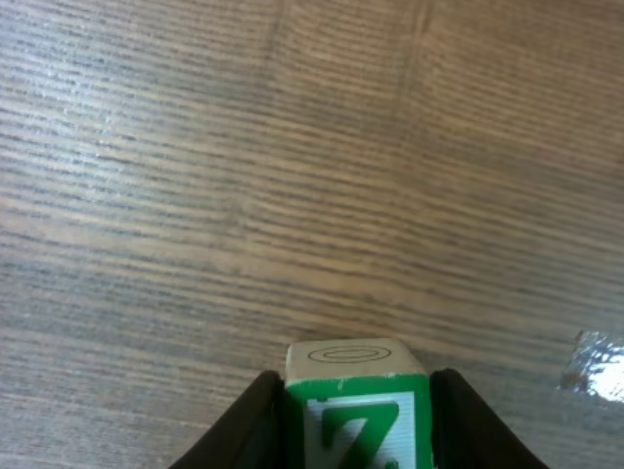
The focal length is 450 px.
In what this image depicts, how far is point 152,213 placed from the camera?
4.83 inches

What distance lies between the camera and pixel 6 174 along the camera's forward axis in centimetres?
12.3

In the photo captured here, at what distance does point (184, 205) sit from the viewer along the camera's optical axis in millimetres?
123

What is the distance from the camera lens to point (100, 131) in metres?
0.123

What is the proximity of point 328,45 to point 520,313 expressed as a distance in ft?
0.300

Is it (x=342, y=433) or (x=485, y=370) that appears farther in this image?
(x=485, y=370)

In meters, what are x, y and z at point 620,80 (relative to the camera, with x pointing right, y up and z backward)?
(0.090, 0.045, -0.122)

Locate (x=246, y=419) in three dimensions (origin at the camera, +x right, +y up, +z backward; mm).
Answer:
(-10, -29, -73)

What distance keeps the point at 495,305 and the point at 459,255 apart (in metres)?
0.018

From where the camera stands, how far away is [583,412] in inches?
4.79

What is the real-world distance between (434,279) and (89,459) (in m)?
0.102

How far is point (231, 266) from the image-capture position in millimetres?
122

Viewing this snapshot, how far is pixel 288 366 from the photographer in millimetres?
97

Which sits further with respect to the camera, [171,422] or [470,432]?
[171,422]

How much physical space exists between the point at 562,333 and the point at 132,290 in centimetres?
11.9

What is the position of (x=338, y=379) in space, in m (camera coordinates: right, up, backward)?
(0.005, -0.027, -0.083)

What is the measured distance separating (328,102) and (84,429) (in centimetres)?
10.7

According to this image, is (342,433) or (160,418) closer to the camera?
(342,433)

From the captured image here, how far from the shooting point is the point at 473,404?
0.073 m

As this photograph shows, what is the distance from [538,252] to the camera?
122 millimetres

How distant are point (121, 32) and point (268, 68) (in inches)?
1.53
